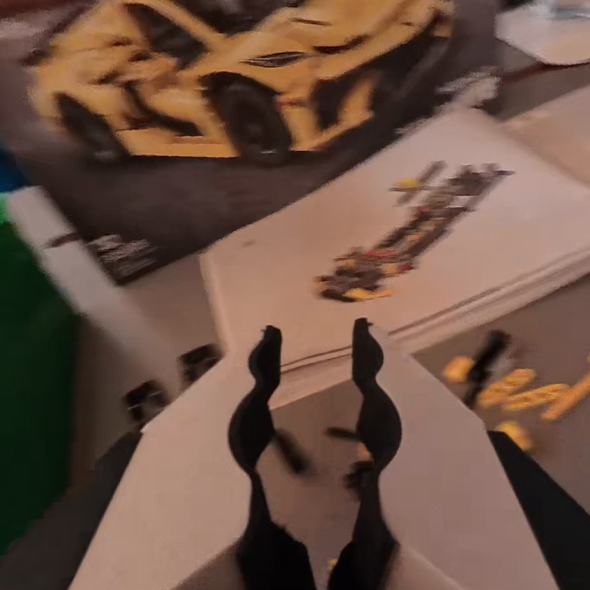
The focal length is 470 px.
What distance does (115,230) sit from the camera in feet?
1.32

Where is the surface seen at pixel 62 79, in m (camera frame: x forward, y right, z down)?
(0.345, -0.147, -0.129)

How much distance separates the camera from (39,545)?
68 millimetres

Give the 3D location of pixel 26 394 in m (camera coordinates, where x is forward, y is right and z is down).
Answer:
(0.278, -0.158, 0.063)

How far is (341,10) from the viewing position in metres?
0.38

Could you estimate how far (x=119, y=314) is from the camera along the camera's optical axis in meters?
0.40

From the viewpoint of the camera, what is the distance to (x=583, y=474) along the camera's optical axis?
0.20 metres

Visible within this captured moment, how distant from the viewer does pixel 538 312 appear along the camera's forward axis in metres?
0.28

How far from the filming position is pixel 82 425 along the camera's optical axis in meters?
0.32

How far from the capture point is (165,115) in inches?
14.68

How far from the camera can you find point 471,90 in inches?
17.15
